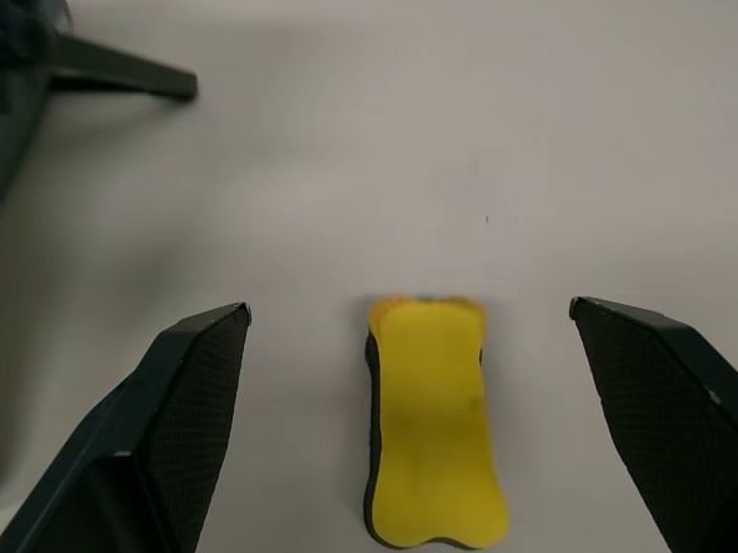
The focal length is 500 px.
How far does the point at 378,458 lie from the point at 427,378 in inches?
1.11

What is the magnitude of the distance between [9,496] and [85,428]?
11.4 cm

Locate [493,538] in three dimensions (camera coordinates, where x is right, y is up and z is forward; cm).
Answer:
(3.6, -7.5, 14.1)

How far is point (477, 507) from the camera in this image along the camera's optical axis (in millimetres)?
143

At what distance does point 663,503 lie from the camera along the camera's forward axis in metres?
0.075

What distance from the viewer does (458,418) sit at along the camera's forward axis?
152 mm

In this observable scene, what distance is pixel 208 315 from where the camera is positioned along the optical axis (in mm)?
89

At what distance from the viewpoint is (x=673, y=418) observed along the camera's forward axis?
7.3cm

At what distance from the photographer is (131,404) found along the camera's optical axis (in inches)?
2.48

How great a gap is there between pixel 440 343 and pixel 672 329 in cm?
8.6

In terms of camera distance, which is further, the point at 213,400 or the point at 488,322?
the point at 488,322

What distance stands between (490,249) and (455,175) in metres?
0.034

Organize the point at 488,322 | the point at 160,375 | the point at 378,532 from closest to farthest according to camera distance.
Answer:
the point at 160,375 < the point at 378,532 < the point at 488,322

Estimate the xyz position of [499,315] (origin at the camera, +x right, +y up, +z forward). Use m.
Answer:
(0.048, -0.014, 0.181)

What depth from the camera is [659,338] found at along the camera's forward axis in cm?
7.5

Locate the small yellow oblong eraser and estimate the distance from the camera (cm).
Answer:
(433, 417), 15.1 cm

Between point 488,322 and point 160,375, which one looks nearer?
point 160,375

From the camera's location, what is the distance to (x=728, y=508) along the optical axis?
0.209 ft
